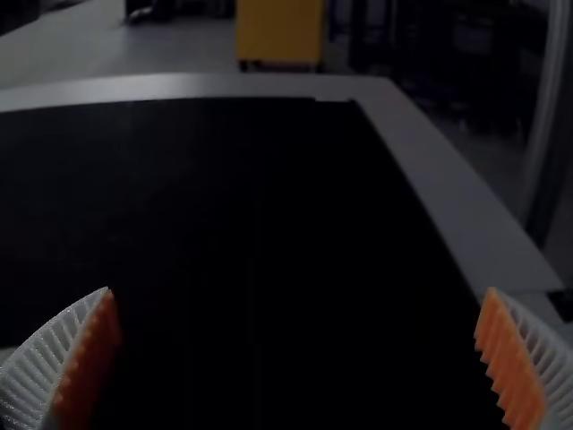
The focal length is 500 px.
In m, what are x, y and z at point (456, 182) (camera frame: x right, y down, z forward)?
(0.213, -0.057, 0.614)

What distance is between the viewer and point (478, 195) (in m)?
0.585

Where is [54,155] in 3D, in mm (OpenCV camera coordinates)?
(-349, -103, 637)

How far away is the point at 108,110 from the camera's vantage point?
31.79 inches

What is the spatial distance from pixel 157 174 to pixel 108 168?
0.073m

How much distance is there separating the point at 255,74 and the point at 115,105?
340mm

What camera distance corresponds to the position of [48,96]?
36.11 inches

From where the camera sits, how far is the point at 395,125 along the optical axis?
78.8 cm

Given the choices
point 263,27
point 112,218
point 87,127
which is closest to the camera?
point 112,218

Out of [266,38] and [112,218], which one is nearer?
[112,218]

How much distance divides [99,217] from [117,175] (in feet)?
0.337

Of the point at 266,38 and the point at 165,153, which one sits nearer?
the point at 165,153

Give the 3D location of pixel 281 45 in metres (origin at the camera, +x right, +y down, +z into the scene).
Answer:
(-0.091, -1.388, 3.577)

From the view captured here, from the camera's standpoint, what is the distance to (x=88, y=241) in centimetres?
45.6

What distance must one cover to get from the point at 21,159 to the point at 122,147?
0.167 meters

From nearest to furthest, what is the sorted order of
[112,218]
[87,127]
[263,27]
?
1. [112,218]
2. [87,127]
3. [263,27]

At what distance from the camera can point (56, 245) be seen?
0.446 metres

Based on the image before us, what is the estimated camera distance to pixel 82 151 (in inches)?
25.43

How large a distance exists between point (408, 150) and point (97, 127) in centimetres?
49.0

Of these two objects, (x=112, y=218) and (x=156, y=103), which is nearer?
(x=112, y=218)

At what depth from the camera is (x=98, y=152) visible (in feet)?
2.118

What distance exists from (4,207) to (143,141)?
9.58 inches

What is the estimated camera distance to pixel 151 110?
80.4 centimetres
